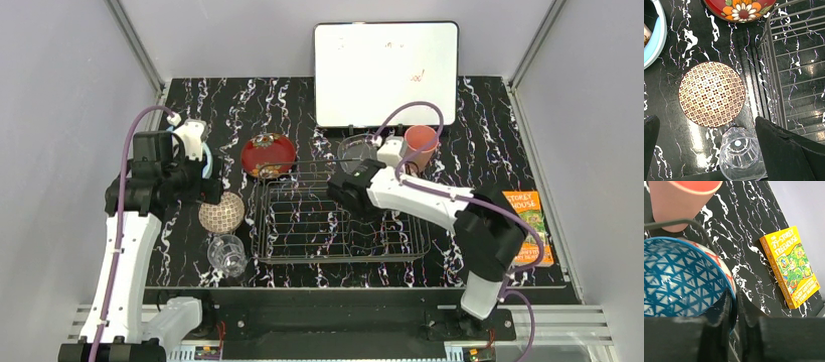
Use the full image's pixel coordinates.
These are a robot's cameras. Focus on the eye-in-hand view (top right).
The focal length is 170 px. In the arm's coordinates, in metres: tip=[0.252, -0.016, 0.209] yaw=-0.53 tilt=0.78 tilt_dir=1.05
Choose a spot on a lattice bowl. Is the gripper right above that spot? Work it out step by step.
Lattice bowl: at (711, 94)
Going straight down, the gripper lands at: (709, 103)
Offset right in the picture ~ 0.003 m
Offset up in the picture ~ 0.015 m
Picture right, in the arm's axes = (cos(yaw), sin(yaw)) = (cos(-0.53), sin(-0.53)) = (0.863, -0.506)
Picture up, in the arm's axes = (-sin(yaw), cos(yaw)) = (0.506, 0.863)
Move = offset right * picture right + offset up * picture up = 0.003 * (0.863, -0.506) + 0.015 * (0.506, 0.863) = (0.010, 0.011) m
New position = tip + move = (0.252, -0.016) + (0.010, 0.011) = (0.262, -0.005) m
Length of the move = sqrt(0.010**2 + 0.011**2) = 0.015 m
Lined up (within 0.02 m)? 0.015 < 0.02, so yes
